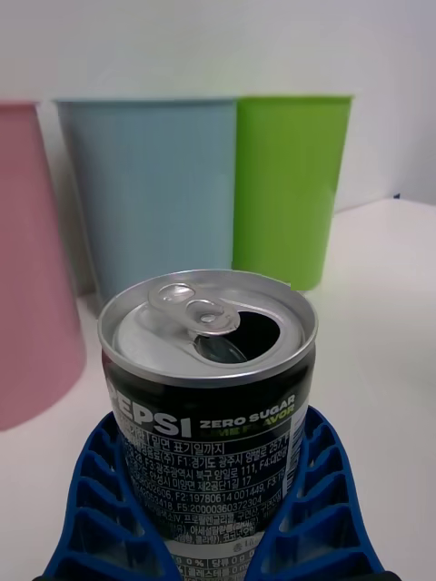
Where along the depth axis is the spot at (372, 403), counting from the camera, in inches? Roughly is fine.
11 inches
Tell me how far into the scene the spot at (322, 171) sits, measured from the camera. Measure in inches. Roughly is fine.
15 inches
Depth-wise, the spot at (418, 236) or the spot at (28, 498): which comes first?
the spot at (28, 498)
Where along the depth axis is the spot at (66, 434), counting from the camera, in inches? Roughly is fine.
11 inches
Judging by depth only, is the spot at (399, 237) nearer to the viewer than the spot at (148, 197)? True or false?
false
